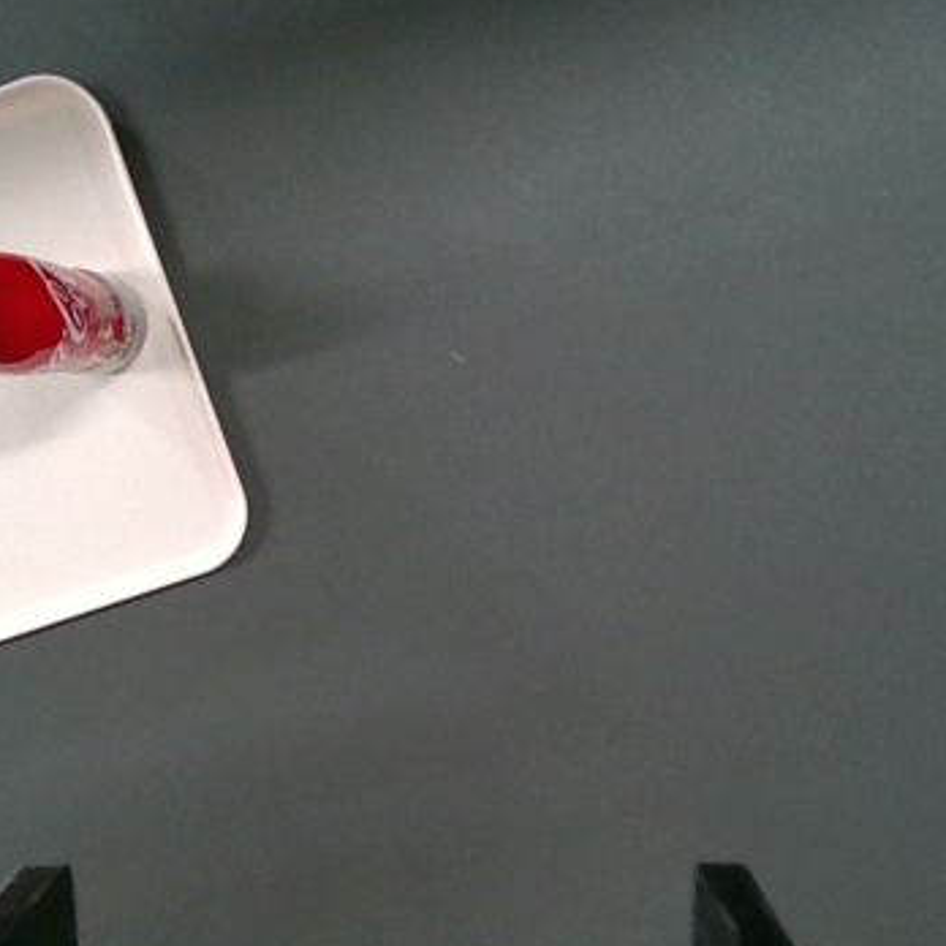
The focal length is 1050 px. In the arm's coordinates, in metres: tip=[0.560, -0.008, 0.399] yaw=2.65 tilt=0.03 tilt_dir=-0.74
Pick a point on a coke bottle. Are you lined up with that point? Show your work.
Coke bottle: at (6, 319)
Going straight down, the gripper lands at: (445, 530)
Gap right in the picture ≈ -0.166 m
Gap up in the picture ≈ 0.104 m
Picture right, in the arm's axes = (cos(yaw), sin(yaw)) = (cos(2.65), sin(2.65)) = (-0.882, 0.472)
Picture up, in the arm's axes = (-sin(yaw), cos(yaw)) = (-0.472, -0.882)
Move = gap right · picture right + gap up · picture up = -0.166 · (-0.882, 0.472) + 0.104 · (-0.472, -0.882) = (0.097, -0.170) m
Target = tip + move = (0.560, -0.008) + (0.097, -0.170) = (0.657, -0.178) m
Distance to move = √(0.097² + (-0.170)²) = 0.196 m
Lined up (within 0.02 m)? 0.196 ≥ 0.02, so no
